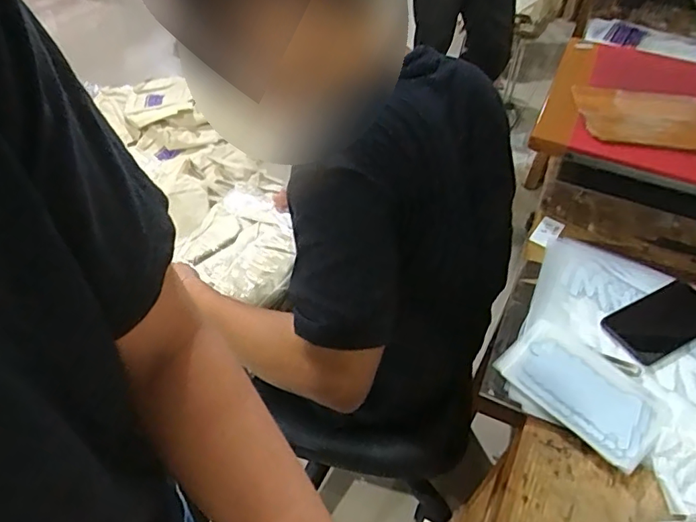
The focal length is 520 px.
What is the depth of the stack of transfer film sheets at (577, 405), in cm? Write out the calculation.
Opposite edges: (517, 341), (651, 447)
Actual size ≈ 19.7 cm
Size in the image = √((651 − 517)² + (447 − 341)²) = 171 px
Distance from the camera = focal length × actual size ÷ size in the image = 520 × 19.7 ÷ 171 = 59.9 cm
